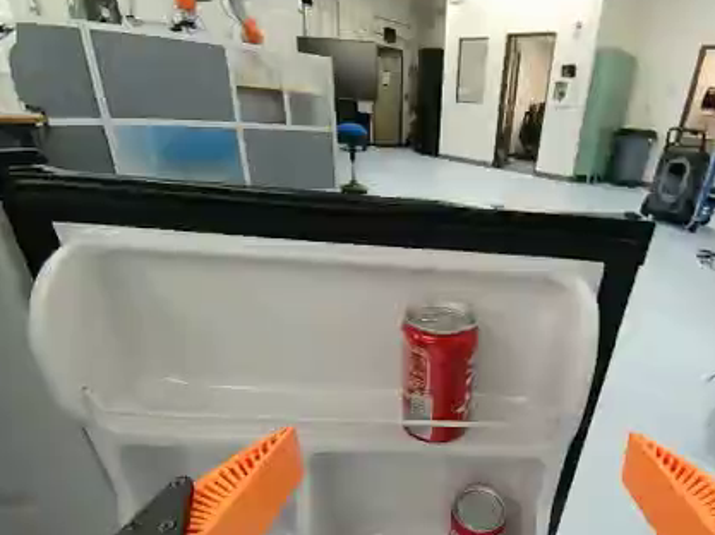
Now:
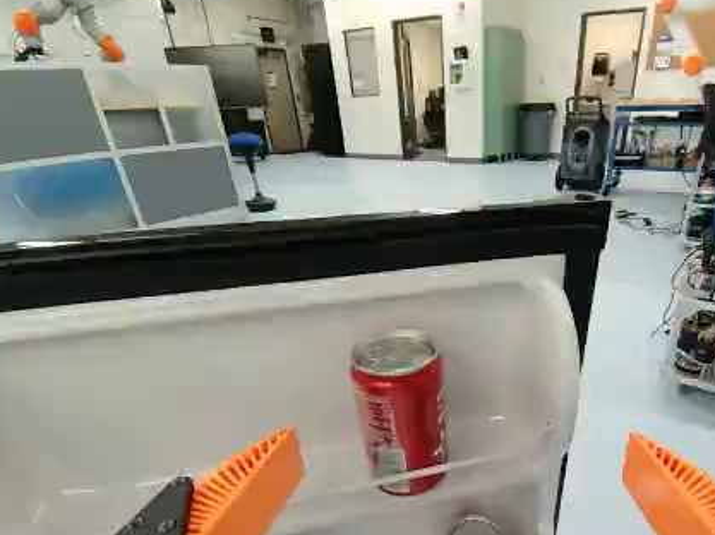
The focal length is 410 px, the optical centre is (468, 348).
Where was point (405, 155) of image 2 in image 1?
[495, 163]
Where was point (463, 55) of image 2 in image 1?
[571, 74]
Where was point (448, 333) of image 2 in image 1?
[489, 313]
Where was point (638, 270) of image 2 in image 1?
[708, 311]
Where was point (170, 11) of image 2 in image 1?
[308, 3]
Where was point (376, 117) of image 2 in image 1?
[474, 124]
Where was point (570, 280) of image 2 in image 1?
[606, 288]
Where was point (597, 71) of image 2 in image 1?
[707, 104]
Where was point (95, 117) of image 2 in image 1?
[228, 90]
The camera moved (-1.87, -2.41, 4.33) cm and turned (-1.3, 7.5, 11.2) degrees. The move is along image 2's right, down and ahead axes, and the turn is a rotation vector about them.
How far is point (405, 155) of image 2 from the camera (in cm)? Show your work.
Same point in image 1: (495, 163)
Lens distortion: small
Corrected for the turn = (495, 163) rotated by (1.3, -7.5, -11.2) degrees = (404, 154)
Disparity in x = 404 − 405 = -1 px, too small to triangulate
Depth by eye ≈ 763.0 cm
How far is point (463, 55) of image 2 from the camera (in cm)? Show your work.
Same point in image 1: (571, 74)
Lens distortion: small
Corrected for the turn = (571, 74) rotated by (1.3, -7.5, -11.2) degrees = (461, 55)
Disparity in x = 461 − 463 = -2 px, too small to triangulate
Depth by eye ≈ 638.5 cm
